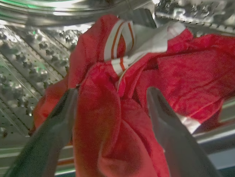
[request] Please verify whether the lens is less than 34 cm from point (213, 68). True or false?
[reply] true
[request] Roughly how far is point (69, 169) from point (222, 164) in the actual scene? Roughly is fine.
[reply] about 11 cm
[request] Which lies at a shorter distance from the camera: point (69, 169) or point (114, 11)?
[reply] point (69, 169)
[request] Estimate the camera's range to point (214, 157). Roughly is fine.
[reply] about 13 cm
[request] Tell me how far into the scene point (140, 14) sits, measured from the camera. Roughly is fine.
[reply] about 34 cm
